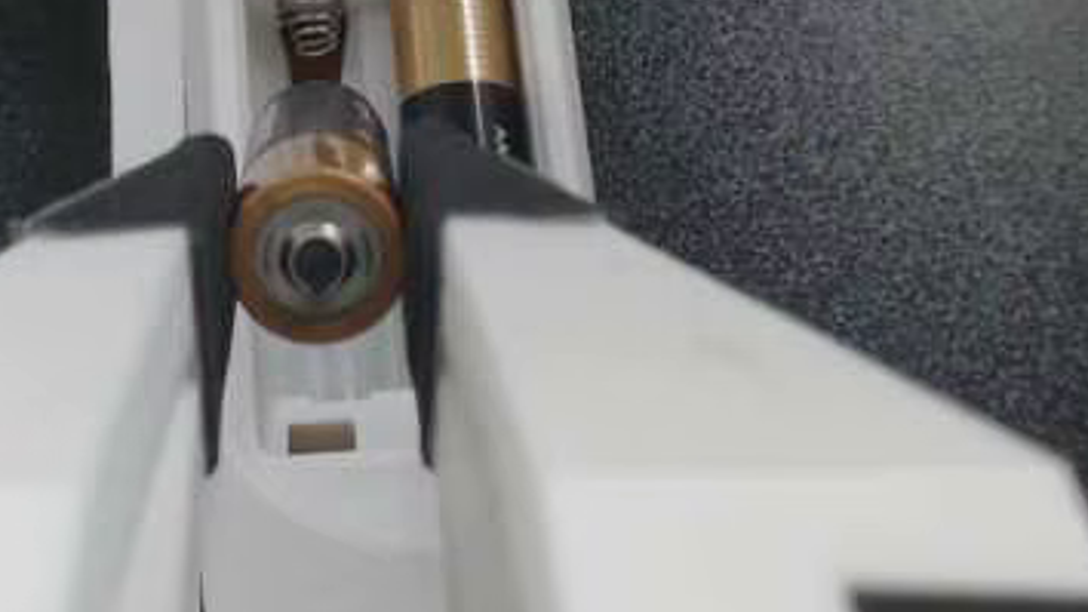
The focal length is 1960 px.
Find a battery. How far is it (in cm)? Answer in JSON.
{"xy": [453, 23], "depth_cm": 21.9}
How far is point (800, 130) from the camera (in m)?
0.238
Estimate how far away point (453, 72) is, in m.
0.216
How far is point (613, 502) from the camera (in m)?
0.066
